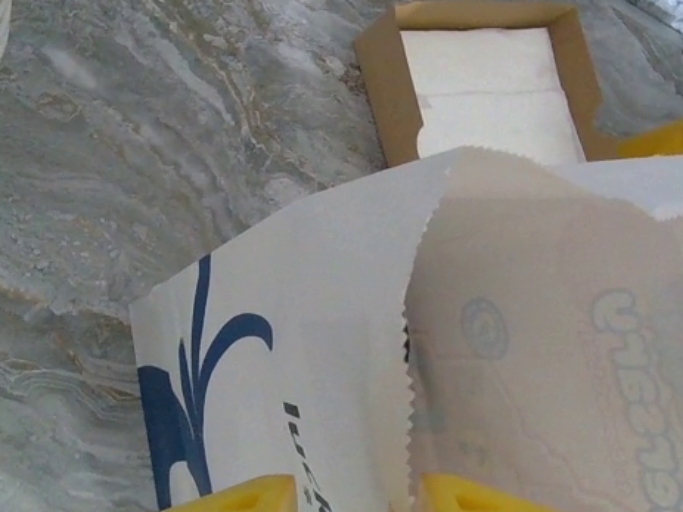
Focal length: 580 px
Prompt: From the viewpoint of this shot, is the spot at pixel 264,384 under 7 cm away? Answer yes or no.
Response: No

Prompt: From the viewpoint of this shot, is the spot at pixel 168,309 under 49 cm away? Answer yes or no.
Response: Yes

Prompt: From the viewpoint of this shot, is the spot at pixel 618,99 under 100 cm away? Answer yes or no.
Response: Yes

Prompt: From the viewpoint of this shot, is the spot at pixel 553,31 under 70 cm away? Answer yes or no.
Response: Yes

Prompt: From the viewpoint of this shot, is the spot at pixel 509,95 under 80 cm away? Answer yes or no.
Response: Yes

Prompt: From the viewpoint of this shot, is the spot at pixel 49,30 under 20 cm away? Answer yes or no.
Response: No

